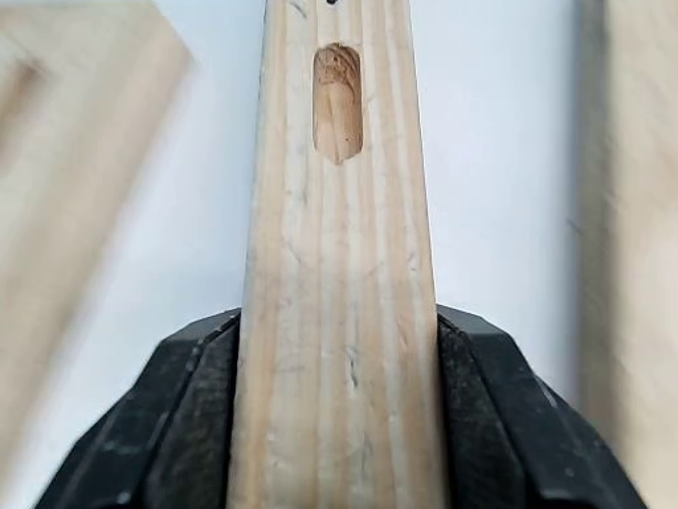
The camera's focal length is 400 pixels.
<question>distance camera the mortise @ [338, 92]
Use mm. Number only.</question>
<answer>106</answer>
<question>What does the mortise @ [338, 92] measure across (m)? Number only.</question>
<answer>0.012</answer>
